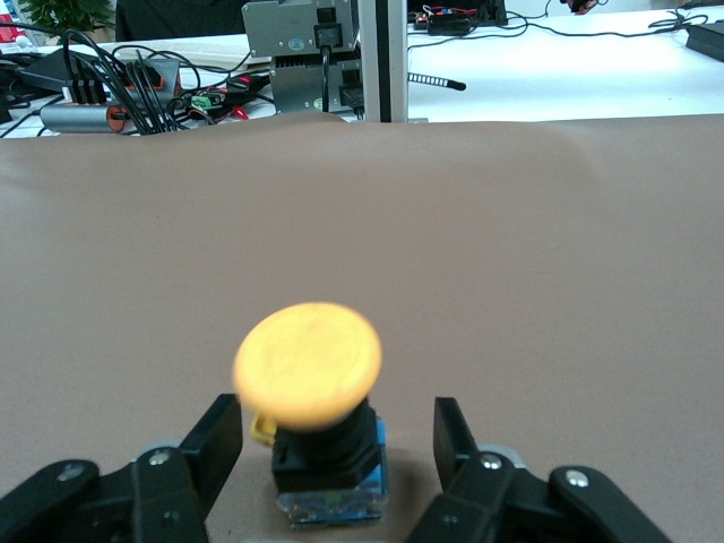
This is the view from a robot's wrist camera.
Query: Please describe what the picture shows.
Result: A yellow mushroom-shaped push button on a black and clear bluish base sits between two black gripper fingers on a brown surface, with cables and electronic equipment on a white table behind it.
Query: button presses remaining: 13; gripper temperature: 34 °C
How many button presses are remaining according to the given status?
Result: There are 13 button presses remaining.
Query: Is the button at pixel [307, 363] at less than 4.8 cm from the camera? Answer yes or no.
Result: No
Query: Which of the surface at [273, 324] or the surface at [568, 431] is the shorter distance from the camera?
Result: The surface at [273, 324]
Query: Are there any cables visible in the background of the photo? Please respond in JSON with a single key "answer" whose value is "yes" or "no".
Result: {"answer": "yes"}
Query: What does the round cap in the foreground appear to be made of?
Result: Smooth plastic
